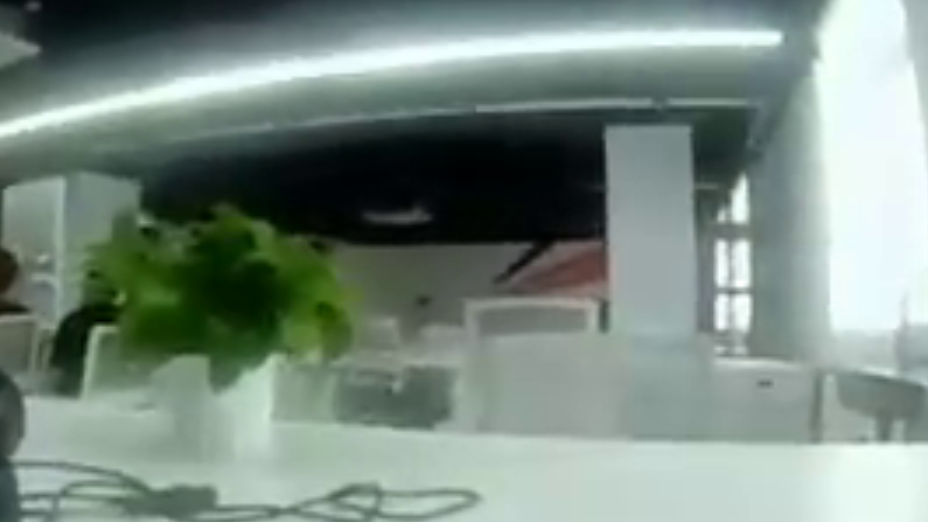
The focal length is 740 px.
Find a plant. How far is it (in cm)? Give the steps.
Position in the image: (232, 292)
Endpoints: (122, 322), (326, 261)
Span in pixels = √((326 − 122)² + (322 − 261)²) = 213 px
Real span ≈ 25.6 cm
Distance from the camera = focal length × real span / span in pixels = 740 × 25.6 / 213 = 88.9 cm
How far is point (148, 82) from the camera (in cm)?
397.3
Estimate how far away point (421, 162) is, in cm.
491.5
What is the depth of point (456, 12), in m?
3.475
